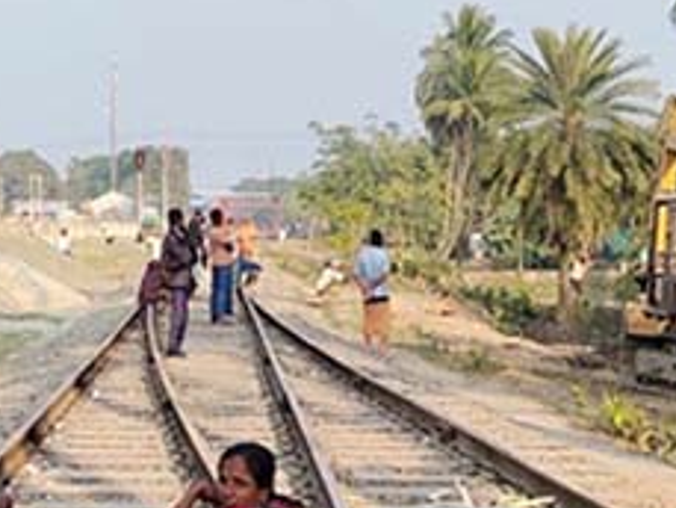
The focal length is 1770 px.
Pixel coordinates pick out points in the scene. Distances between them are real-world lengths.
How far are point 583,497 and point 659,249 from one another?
1117 cm

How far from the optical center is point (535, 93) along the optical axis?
48063mm

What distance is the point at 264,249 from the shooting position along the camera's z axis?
77416 mm

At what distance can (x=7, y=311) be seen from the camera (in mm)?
35299

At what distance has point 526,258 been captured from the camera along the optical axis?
68053 mm

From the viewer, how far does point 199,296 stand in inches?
1457

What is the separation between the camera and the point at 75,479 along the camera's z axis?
1040cm

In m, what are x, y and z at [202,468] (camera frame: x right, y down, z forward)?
(-0.81, 1.29, 10.58)

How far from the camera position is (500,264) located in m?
69.2

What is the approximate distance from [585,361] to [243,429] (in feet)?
40.9

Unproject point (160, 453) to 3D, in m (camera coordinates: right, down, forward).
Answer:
(-1.19, 1.34, 11.83)

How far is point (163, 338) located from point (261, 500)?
15726 millimetres

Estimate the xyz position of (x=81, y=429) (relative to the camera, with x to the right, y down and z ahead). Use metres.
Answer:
(-1.88, 1.28, 12.83)

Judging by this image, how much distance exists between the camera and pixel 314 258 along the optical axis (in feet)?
205

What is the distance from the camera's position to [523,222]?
44.2m

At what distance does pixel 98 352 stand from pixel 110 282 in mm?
35756

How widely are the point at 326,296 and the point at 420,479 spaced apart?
28598 mm
